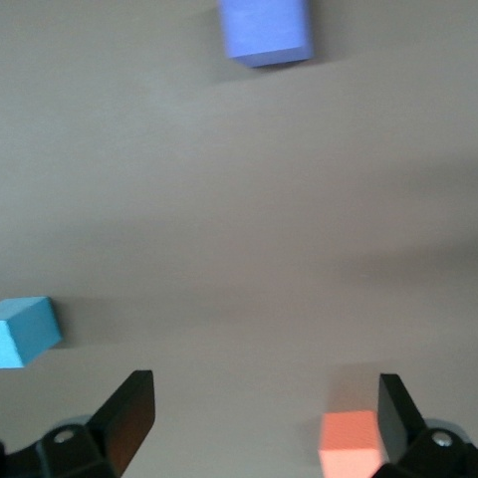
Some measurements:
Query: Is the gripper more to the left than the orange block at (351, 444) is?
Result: Yes.
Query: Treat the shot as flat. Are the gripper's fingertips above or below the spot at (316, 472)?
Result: Above.
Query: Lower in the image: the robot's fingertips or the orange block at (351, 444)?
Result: The orange block at (351, 444).
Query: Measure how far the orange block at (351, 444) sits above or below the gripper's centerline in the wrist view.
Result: Down: 18.8cm.
